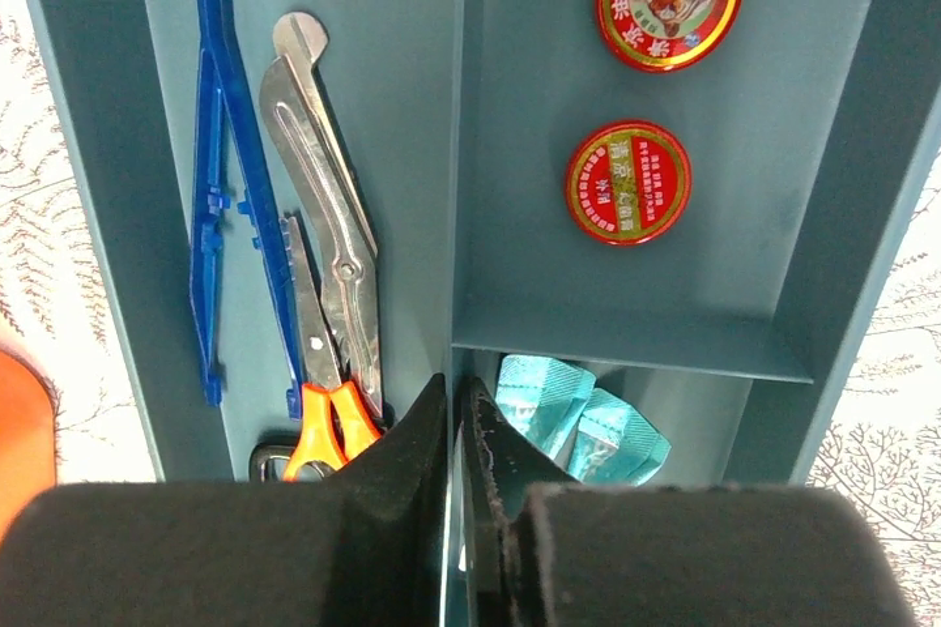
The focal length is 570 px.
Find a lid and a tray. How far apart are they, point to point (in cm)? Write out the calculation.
Lid: at (627, 179), depth ~ 11.9 cm
Tray: at (712, 319), depth ~ 13.4 cm
Gap in the image plane ~ 3.9 cm
Depth gap = 13.4 - 11.9 = 1.5 cm
Straight-line distance = sqrt(gap in the image plane**2 + depth gap**2) = sqrt(3.9**2 + 1.5**2) = 4.2 cm
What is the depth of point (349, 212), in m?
0.134
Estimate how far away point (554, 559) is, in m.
0.030
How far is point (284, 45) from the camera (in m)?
0.123
